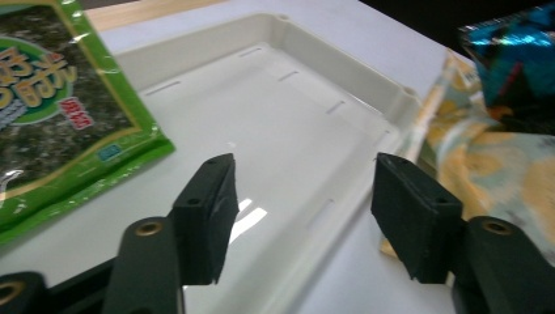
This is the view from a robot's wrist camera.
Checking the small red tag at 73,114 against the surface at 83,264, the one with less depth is the surface at 83,264.
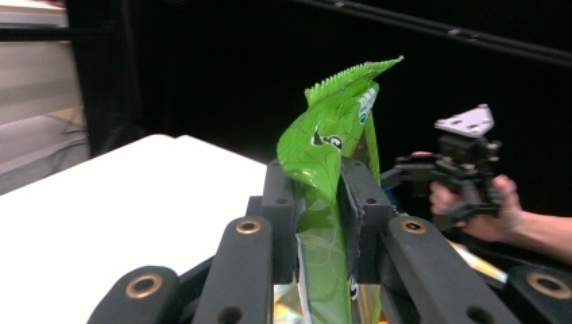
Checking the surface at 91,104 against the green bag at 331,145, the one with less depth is the green bag at 331,145.
